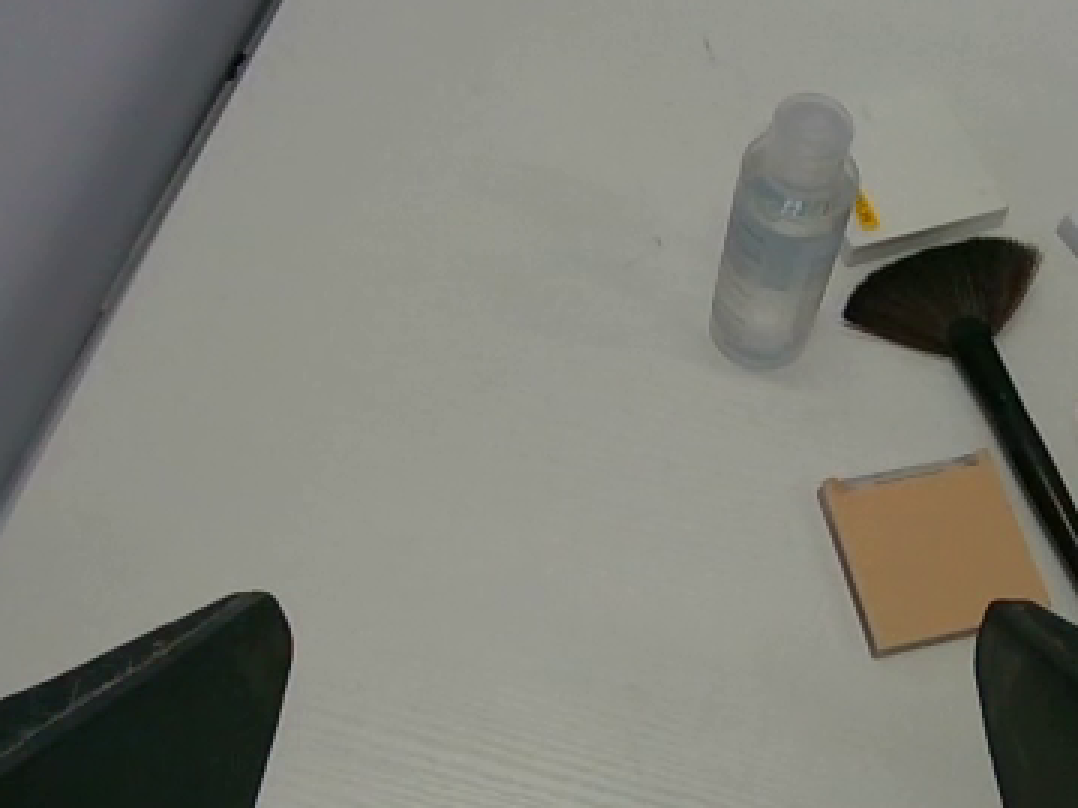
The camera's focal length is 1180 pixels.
Does the width of the bottle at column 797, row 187 exceed 80 mm? Reply YES or NO.
Answer:
NO.
Work out the camera-relative left/right, up/down and forward/back move that takes the long black brush at column 938, row 301 to the spot where the bottle at column 797, row 187 is. (Unit: mm) Roughly is fine.
Answer:
left 67 / up 21 / back 99
